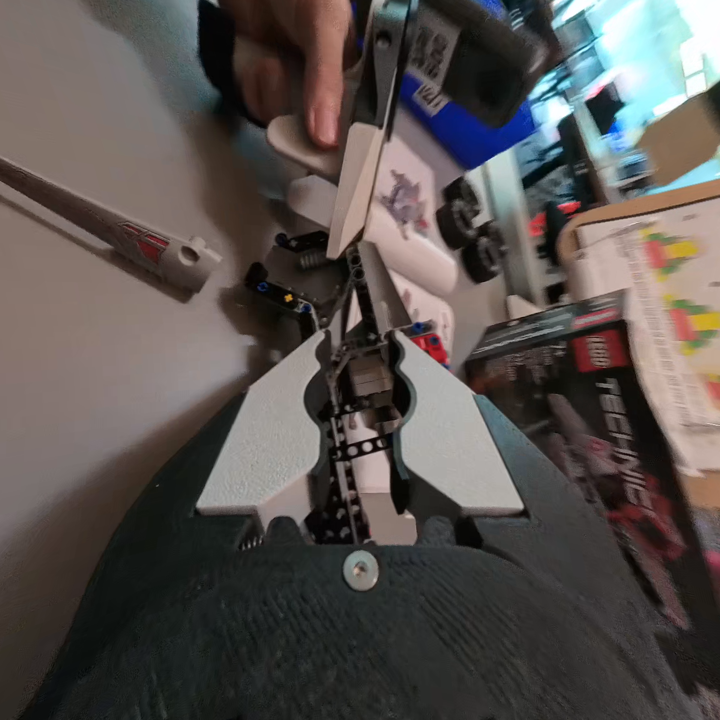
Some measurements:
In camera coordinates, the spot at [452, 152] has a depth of 0.46 m.
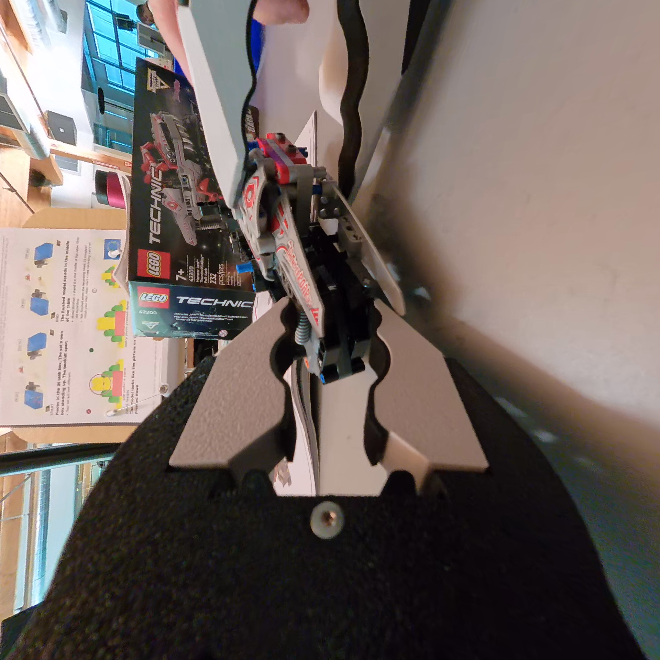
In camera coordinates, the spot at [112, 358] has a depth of 0.40 m.
